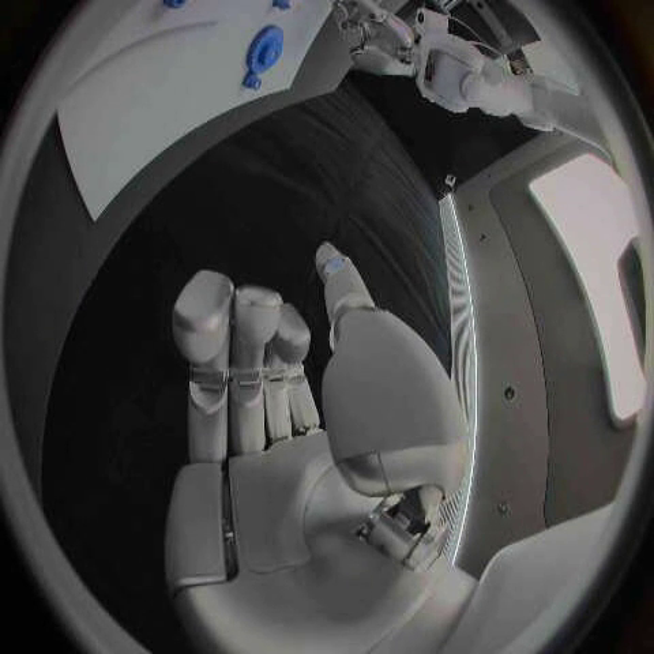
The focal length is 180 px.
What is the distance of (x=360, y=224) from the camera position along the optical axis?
1006 mm

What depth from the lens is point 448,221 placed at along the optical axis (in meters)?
2.203

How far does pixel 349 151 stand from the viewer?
1105 mm

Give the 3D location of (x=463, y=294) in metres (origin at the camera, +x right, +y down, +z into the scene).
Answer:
(1.629, -0.290, 1.723)

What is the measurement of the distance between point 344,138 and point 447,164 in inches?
88.69

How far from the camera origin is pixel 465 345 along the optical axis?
1.492 m

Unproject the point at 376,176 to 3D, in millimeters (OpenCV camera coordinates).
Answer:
(444, -972, 1257)

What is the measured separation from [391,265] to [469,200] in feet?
7.504

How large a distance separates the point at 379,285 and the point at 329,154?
2.409ft

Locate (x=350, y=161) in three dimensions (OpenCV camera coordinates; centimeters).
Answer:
(20.4, -93.1, 108.5)

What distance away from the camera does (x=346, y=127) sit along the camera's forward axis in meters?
1.167

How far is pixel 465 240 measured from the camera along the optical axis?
1.960 m

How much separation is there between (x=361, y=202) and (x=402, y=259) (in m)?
0.447

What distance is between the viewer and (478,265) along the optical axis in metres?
1.689

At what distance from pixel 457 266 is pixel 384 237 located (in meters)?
1.472

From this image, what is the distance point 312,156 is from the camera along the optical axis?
0.872 metres

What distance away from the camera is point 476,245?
177.2 cm

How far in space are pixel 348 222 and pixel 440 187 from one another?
108.57 inches
